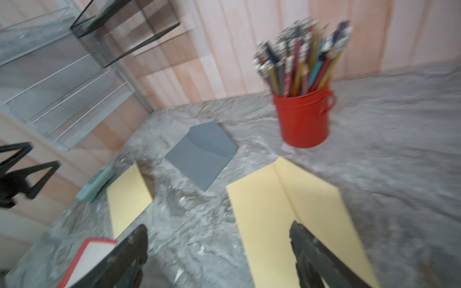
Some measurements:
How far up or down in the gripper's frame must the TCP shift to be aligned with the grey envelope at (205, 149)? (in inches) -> Down by 5.4 in.
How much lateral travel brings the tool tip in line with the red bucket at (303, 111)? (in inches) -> Right by 5.3 in.
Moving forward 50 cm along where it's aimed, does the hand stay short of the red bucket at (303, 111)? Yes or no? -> No.
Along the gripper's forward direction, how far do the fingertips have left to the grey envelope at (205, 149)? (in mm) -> 344 mm.
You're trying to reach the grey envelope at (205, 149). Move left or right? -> Left.
